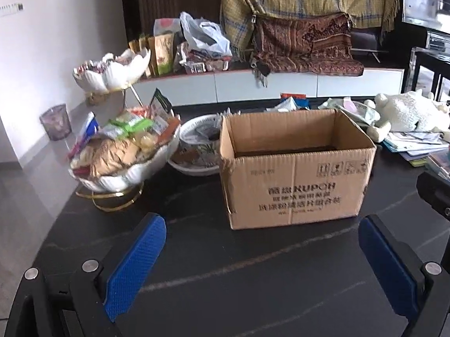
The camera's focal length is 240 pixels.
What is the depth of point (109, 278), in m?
0.064
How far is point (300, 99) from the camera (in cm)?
61.7
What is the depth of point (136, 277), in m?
0.080
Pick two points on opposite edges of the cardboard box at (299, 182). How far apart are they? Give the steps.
True size ≈ 20.6 cm
Edge pixels: (294, 111), (302, 223)
Size in pixels = √((302 - 294)² + (223 - 111)²) = 112 px
